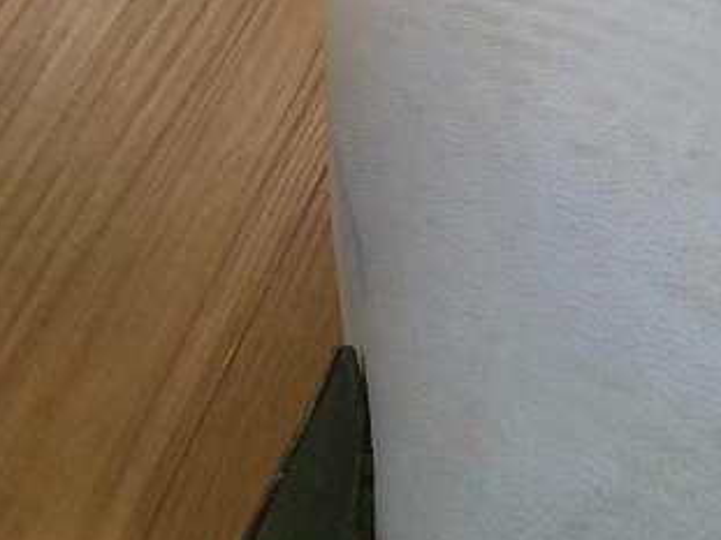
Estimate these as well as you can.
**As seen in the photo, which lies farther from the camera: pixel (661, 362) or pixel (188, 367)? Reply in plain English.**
Pixel (188, 367) is more distant.

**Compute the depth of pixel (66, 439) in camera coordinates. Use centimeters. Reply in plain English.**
Looks like 21.3 cm.

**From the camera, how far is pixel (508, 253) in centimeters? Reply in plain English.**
Pixel (508, 253) sits about 7.1 cm away.

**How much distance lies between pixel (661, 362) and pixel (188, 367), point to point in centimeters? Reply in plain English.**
~16.6 cm

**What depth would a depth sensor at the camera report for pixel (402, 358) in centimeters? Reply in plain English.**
Estimated at 7.5 cm.

